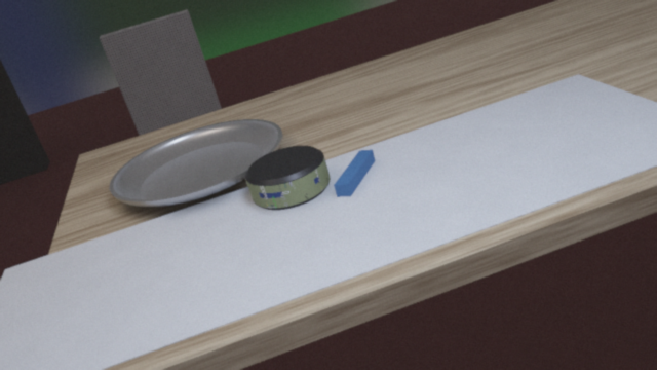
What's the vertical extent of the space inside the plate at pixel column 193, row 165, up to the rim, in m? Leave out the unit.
0.018
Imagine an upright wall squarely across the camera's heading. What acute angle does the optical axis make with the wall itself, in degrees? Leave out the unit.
65
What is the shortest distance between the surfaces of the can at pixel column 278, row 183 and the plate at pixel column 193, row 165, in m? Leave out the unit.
0.010
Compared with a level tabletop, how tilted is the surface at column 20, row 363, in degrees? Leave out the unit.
0
